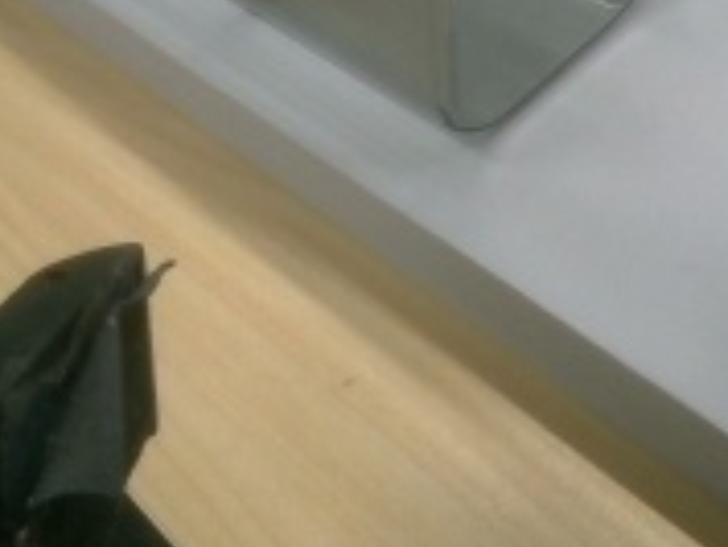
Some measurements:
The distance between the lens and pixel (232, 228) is 170 mm.
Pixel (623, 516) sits 127 mm from the camera.
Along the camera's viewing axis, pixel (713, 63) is 161 mm out.
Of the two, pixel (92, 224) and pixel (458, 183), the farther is pixel (92, 224).
